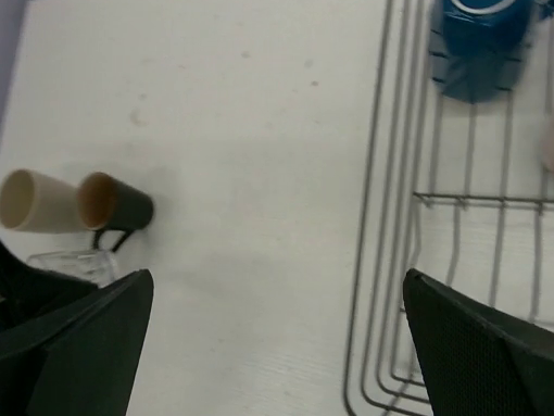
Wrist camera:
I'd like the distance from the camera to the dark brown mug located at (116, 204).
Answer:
About 48.5 cm from the camera.
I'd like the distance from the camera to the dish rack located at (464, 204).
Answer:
About 39.9 cm from the camera.
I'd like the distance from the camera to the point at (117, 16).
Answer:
About 66.1 cm from the camera.
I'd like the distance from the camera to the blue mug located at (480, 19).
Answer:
About 29.5 cm from the camera.
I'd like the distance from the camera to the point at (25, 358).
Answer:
About 7.8 cm from the camera.
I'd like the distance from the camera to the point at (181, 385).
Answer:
About 49.1 cm from the camera.
